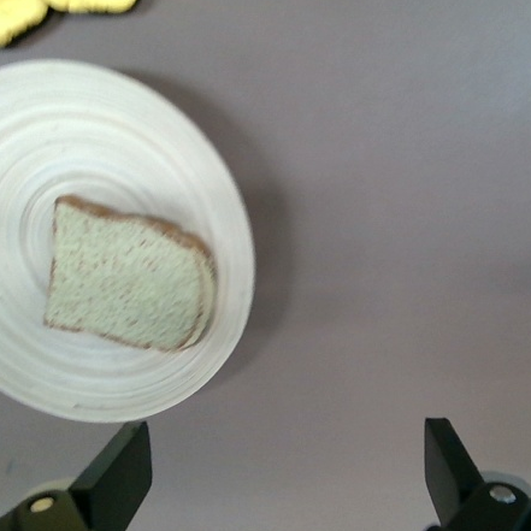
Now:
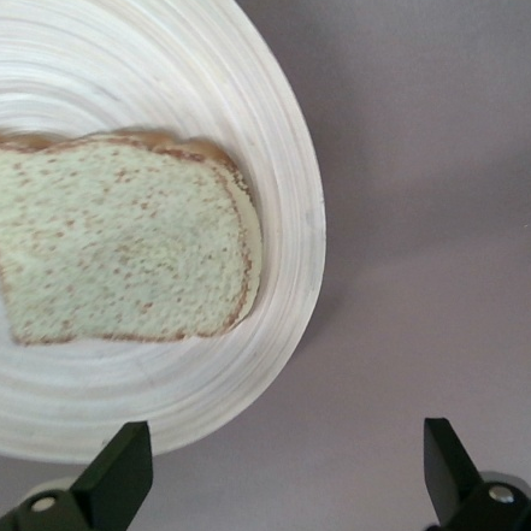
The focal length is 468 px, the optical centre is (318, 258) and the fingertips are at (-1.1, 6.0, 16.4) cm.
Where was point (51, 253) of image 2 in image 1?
[86, 275]
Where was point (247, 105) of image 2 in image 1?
[222, 225]
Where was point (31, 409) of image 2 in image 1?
[36, 371]
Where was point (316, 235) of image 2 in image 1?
[244, 307]
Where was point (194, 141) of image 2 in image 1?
[189, 235]
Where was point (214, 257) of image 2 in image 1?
[181, 304]
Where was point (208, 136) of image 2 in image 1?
[197, 233]
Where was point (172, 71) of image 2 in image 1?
[186, 194]
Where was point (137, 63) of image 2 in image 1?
[169, 184]
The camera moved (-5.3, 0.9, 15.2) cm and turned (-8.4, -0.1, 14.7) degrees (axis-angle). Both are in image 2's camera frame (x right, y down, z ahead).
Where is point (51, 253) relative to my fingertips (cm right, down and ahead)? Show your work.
In image 1: (86, 275)
Lens distortion: small
With the camera's turn undone = (86, 275) rotated by (8.4, 0.1, -14.7) degrees = (91, 265)
Parallax in x = 91 − 51 = 40 px
Pixels from centre = 91 − 318 = -227 px
Depth = (focal length × move right − pixels from centre × move ahead) ÷ parallax = (468 × (-5.3) − (-227) × 15.2) ÷ 40 = (-2480.4 − (-3450.4)) ÷ 40 = 970 ÷ 40 = 24.2 cm
Right of the camera ≈ -14.0 cm
Down from the camera ≈ -0.3 cm
From the fingertips = (right, down, depth) − fingertips = (-14.0, -0.3, 24.2) − (-1.1, 6.0, 16.4) = (-12.9, -6.3, 7.8) cm
Would closing now pinch that exact spot? no
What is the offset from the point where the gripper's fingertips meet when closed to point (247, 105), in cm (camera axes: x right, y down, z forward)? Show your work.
In image 1: (222, 225)
Lens distortion: small
With the camera's turn undone = (222, 225) rotated by (8.4, 0.1, -14.7) degrees = (207, 182)
Parallax in y = 182 − 105 = 77 px
Pixels from centre = 182 − 258 = -76 px
Depth = (focal length × move down − pixels from centre × move ahead) ÷ parallax = (468 × 0.9 − (-76) × 15.2) ÷ 77 = (421.2 − (-1155.2)) ÷ 77 = 1576.4 ÷ 77 = 20.5 cm
Right of the camera = (x − centre x) × depth ÷ focal length = (247 − 318) × 20.5 ÷ 468 = -3.1 cm
Down from the camera = (y − centre y) × depth ÷ focal length = (105 − 258) × 20.5 ÷ 468 = -6.7 cm
From the fingertips = (right, down, depth) − fingertips = (-3.1, -6.7, 20.5) − (-1.1, 6.0, 16.4) = (-2.0, -12.7, 4.1) cm
Would closing now pinch that exact spot? no
